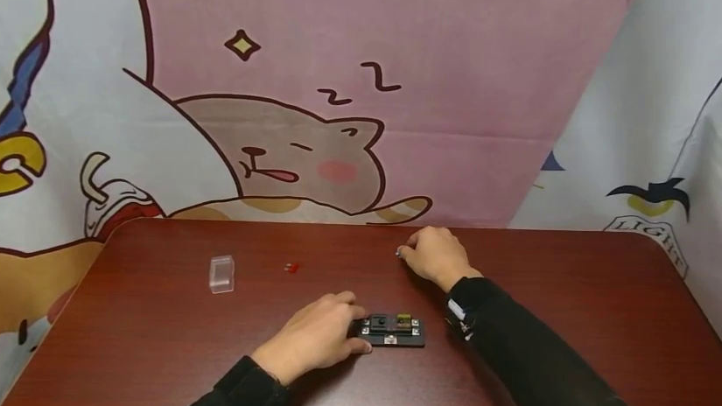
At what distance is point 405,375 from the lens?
55.1cm

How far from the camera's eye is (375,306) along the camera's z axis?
0.624m

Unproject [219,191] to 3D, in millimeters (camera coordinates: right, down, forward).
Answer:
(-244, -21, 709)

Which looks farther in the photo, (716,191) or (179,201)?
(179,201)

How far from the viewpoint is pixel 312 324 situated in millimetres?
492

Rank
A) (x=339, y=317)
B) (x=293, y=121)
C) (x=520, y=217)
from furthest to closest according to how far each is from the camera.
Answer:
(x=520, y=217)
(x=293, y=121)
(x=339, y=317)

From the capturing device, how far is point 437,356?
1.882ft

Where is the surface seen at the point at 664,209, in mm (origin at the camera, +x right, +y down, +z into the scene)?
(525, 12, 683)

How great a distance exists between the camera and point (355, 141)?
1.937 ft

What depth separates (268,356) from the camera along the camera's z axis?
0.456m

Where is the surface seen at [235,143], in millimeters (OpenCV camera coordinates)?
(-188, -99, 620)

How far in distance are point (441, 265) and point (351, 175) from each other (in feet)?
0.713

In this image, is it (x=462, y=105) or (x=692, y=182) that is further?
(x=692, y=182)

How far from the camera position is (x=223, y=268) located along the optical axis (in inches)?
26.51

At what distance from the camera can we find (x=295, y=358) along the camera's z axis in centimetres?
45.2

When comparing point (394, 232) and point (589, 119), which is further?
point (394, 232)

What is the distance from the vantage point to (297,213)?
0.749 meters

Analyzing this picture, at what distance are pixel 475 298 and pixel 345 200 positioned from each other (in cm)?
30.2

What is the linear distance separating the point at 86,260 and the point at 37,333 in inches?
5.27

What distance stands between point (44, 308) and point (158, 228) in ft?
0.699

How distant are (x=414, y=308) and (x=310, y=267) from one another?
19.3 cm

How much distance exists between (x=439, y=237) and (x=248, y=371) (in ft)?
1.083

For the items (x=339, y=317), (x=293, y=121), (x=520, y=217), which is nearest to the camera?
(x=339, y=317)
